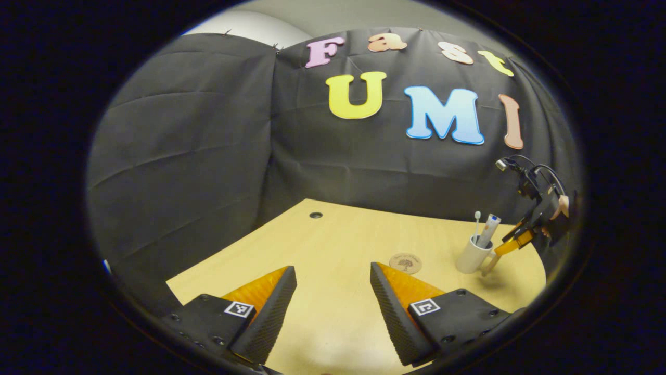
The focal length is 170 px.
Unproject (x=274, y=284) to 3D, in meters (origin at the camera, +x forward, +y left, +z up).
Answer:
(0.104, 0.046, -0.082)

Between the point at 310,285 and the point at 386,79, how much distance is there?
42.56 inches

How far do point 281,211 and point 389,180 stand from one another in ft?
2.71

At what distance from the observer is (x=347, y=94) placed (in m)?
0.81

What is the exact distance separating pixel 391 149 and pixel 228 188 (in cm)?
96.9

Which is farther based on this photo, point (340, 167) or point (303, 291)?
point (340, 167)

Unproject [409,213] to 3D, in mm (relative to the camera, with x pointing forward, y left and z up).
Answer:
(819, -408, -138)

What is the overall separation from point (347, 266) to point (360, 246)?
11.5 centimetres

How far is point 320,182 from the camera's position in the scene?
3.350ft

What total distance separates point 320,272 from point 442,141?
811 millimetres

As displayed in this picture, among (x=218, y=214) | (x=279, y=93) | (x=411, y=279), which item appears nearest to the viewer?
(x=411, y=279)

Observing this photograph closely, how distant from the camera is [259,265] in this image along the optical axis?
0.42 metres

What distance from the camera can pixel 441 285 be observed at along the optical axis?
0.31 metres

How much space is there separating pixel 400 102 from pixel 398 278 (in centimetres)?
89.0

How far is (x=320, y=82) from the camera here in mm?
839

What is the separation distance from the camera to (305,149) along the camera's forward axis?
3.329 feet

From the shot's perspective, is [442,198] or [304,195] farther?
[304,195]

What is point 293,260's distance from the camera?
459mm

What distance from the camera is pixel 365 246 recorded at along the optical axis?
53.7 centimetres

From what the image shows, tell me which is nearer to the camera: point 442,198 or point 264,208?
point 442,198

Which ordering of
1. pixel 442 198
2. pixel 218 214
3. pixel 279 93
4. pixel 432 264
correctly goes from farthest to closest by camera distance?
pixel 279 93 → pixel 218 214 → pixel 442 198 → pixel 432 264

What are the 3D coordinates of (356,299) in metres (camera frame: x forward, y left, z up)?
(0.314, -0.055, -0.293)

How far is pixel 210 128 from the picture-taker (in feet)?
2.23
